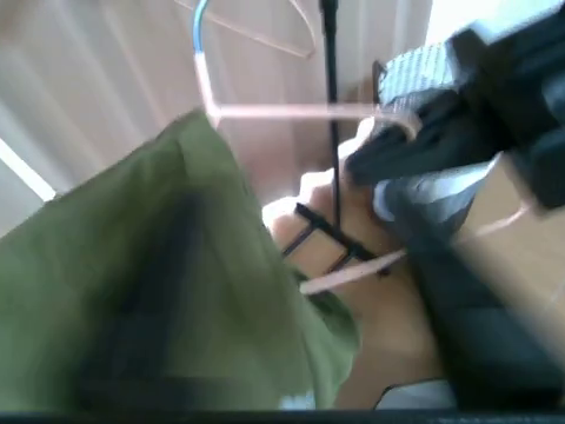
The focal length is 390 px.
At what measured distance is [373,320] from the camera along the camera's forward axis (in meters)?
1.113

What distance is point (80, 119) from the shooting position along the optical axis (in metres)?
0.666

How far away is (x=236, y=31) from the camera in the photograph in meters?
0.813

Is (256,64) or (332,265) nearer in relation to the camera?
(256,64)

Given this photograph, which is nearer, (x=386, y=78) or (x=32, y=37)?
(x=32, y=37)

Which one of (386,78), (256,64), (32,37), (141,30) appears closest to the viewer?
(32,37)

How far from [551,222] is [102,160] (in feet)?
4.203

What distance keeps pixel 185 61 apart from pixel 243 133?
28.4 centimetres

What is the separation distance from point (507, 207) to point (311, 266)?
658 millimetres

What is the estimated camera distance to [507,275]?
1.139 metres

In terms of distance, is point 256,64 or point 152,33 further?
point 256,64

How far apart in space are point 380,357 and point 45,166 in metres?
0.920

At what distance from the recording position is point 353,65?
1214 mm

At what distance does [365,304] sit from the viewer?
3.747ft

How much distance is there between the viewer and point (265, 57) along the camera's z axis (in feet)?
2.977

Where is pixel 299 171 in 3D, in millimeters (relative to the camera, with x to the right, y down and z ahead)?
(53, -137, 1284)

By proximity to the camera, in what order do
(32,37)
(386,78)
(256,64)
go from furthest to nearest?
(386,78) > (256,64) > (32,37)

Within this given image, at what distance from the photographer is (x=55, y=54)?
571mm

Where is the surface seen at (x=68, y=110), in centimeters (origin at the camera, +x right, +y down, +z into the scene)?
(-37.0, -17.7, 64.5)

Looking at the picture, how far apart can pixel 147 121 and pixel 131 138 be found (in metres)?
0.056

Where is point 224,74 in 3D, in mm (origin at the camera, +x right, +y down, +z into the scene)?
(-132, -308, 854)

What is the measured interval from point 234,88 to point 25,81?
444 mm

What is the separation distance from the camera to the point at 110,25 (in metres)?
0.627
